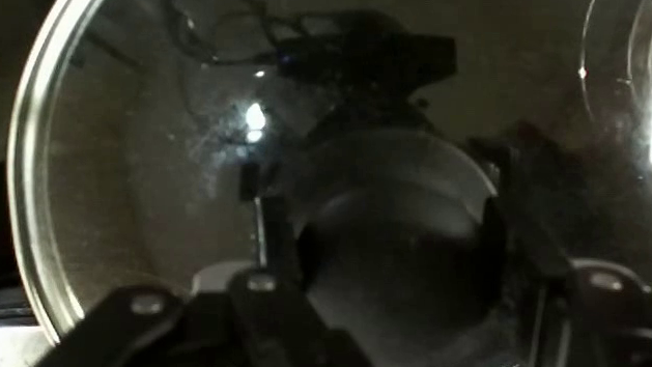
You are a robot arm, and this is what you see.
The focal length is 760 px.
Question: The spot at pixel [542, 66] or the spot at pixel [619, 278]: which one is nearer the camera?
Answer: That would be the spot at pixel [619, 278].

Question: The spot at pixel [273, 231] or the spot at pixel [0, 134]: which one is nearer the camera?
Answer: That would be the spot at pixel [273, 231].

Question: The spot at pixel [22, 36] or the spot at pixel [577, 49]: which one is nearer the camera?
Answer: That would be the spot at pixel [577, 49].

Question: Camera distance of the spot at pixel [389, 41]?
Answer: It's 192 mm away.

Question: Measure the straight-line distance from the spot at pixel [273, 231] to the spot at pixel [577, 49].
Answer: I get 99 mm.

